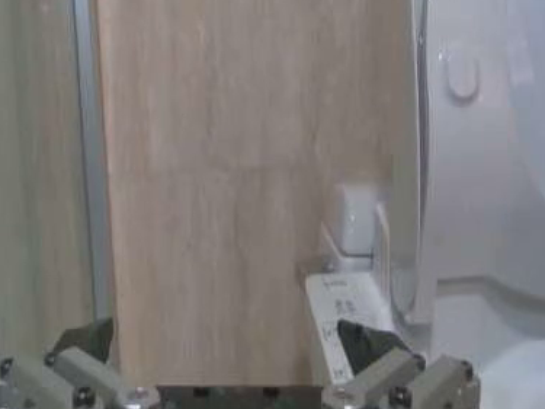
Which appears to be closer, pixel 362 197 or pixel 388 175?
pixel 362 197

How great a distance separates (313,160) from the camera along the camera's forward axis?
843 millimetres

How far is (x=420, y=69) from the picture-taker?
49.9 cm

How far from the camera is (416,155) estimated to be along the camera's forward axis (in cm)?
50.0

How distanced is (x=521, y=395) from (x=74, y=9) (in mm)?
733

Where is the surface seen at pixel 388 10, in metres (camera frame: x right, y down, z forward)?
(0.192, -0.245, 0.817)

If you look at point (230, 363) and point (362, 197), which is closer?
point (362, 197)

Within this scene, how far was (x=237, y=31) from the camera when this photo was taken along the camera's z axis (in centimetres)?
79.2

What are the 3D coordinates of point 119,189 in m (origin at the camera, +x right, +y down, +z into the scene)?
(-0.270, -0.020, 0.807)

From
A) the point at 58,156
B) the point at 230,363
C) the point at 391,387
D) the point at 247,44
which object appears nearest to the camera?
the point at 391,387

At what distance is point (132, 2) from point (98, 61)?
0.318ft

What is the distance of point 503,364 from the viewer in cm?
57.6

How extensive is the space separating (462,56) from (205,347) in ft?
1.880

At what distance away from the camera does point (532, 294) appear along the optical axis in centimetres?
55.9

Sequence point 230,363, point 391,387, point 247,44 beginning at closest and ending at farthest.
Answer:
point 391,387 → point 247,44 → point 230,363

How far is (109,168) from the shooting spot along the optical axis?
0.800 m

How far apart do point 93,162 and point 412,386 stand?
736mm

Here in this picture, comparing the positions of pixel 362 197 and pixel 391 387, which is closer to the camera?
pixel 391 387

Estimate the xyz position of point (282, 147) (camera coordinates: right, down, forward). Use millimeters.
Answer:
(15, -75, 832)

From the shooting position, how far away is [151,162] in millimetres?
807

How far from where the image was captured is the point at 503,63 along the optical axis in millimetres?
503

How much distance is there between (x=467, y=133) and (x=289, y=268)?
0.428 m

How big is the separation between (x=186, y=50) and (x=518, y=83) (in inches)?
19.02
